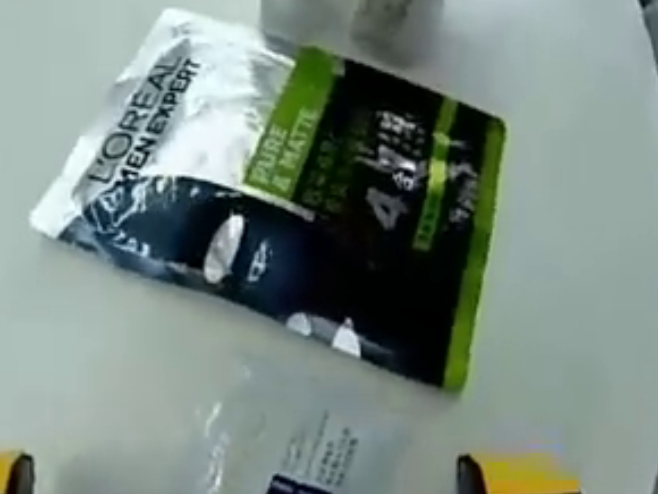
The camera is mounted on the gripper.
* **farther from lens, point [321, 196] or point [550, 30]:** Point [550, 30]
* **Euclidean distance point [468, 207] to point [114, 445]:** 152 millimeters
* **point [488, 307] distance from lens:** 171 millimeters
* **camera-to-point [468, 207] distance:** 183 millimeters
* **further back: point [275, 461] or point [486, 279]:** Point [486, 279]
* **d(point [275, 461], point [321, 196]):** 90 millimeters
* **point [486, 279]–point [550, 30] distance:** 177 millimeters
